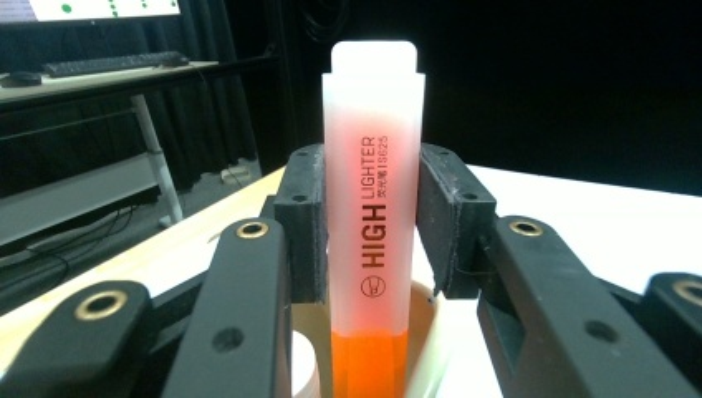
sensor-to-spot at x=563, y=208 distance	369 millimetres
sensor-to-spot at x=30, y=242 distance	1405 millimetres
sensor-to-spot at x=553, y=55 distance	776 millimetres
